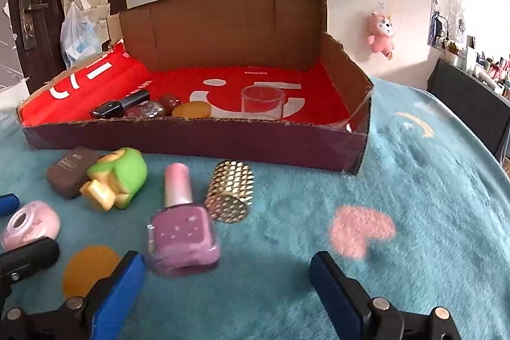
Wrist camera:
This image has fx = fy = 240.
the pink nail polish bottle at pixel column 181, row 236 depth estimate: 11.4 centimeters
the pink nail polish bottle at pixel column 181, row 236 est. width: 3.2 centimeters
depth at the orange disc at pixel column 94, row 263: 10.3 centimeters
